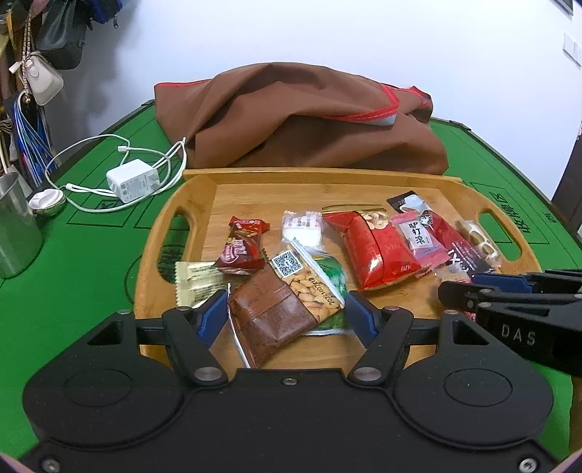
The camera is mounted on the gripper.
Q1. I need to know: is pixel (x=295, y=236) nearer the camera than pixel (x=146, y=296) is?
A. Yes
B. No
A1. B

Q2. I need to know: is the brown foil-wrapped snack near (x=271, y=313) nearer the camera than pixel (x=470, y=131) is?
A. Yes
B. No
A2. A

Q3. I need to know: is pixel (x=61, y=227) nearer the camera than pixel (x=232, y=352) is?
A. No
B. Yes
A3. A

Q4. I need to know: is pixel (x=182, y=70) nearer the camera than pixel (x=377, y=446) is?
A. No
B. Yes
A4. A

Q5. Let me check the distance from pixel (x=377, y=446) to the brown foil-wrapped snack near (x=271, y=313).
A. 4.5 inches
B. 2.7 inches
A5. A

